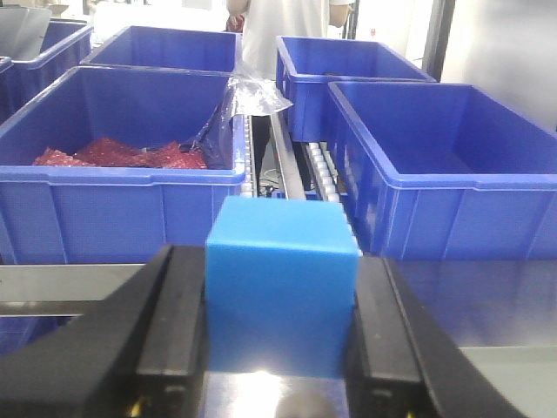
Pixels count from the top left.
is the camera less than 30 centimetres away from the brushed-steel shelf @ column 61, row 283 No
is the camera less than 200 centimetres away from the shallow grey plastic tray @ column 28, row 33 Yes
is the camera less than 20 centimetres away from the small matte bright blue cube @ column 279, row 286 Yes
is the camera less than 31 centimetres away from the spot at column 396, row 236 No
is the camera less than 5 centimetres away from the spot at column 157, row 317 No
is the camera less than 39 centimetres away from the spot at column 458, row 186 No
